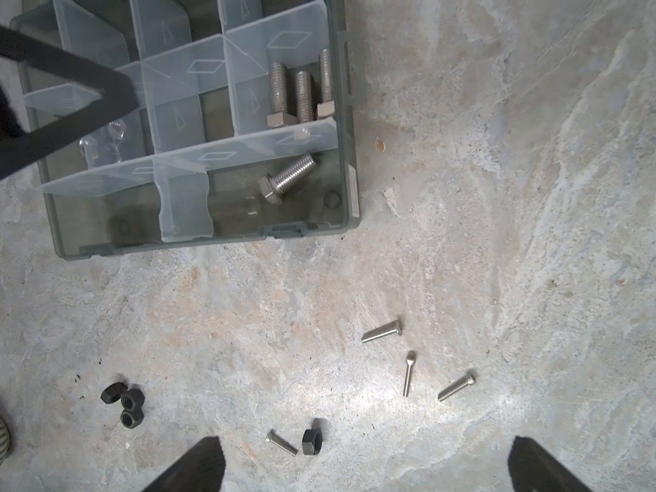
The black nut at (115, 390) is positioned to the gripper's left.
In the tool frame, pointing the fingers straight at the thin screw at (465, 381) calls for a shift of 85 mm to the right and 88 mm down.
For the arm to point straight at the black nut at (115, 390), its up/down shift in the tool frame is 169 mm down.
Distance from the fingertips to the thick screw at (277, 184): 214 mm.
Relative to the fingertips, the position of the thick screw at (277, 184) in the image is higher.
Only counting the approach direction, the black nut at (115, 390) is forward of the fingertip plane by 197 mm.
